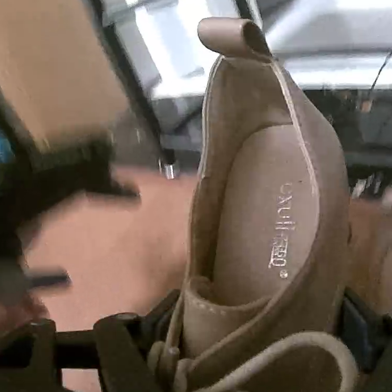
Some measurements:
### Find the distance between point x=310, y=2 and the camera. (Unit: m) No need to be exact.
1.18m

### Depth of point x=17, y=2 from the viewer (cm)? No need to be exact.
69cm

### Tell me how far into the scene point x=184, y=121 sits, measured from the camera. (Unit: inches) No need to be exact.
23in

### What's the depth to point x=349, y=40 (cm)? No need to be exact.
78cm

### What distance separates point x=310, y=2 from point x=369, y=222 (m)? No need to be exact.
1.09m

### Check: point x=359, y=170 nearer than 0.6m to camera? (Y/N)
Y

